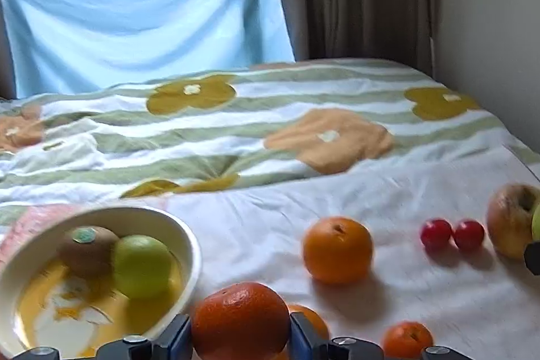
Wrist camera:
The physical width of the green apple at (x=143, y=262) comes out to 4.8 centimetres.
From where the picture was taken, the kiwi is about 36.2 centimetres away.
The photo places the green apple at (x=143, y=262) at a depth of 32.6 centimetres.
